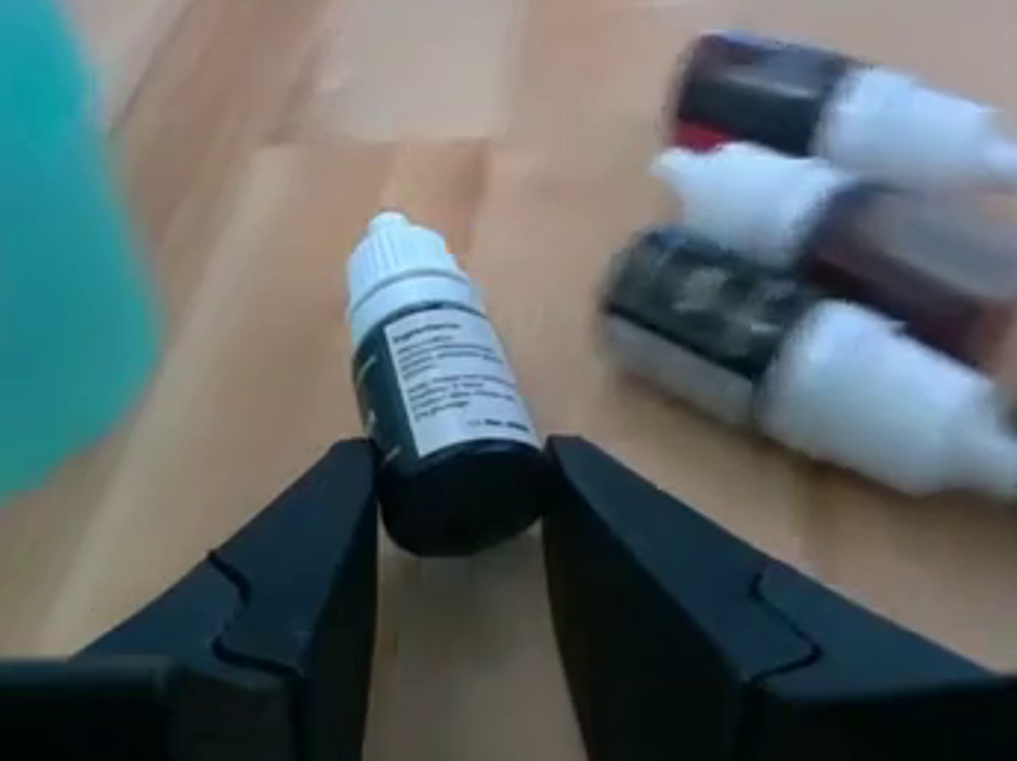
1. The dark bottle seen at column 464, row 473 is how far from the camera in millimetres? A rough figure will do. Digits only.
97
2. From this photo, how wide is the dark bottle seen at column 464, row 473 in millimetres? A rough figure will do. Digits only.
17
